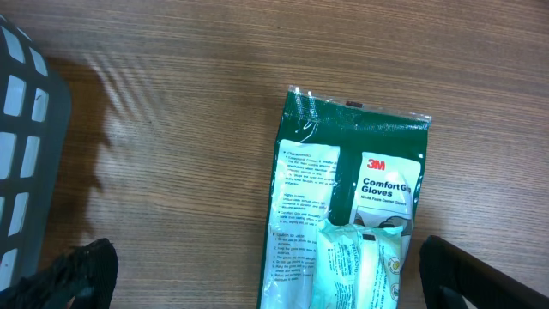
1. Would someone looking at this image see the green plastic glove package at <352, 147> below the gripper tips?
No.
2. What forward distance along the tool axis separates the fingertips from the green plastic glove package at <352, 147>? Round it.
Around 0.14 meters.
